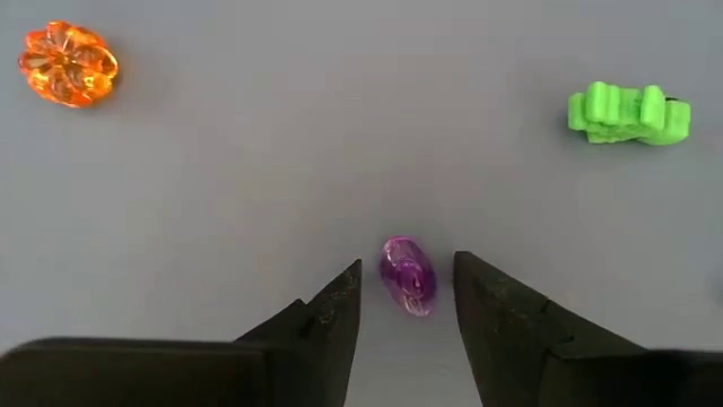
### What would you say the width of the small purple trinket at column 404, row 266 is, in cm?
1.4 centimeters.

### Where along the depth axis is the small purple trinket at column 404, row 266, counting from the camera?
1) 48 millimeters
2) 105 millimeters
2

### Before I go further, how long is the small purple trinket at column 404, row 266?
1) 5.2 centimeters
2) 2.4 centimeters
2

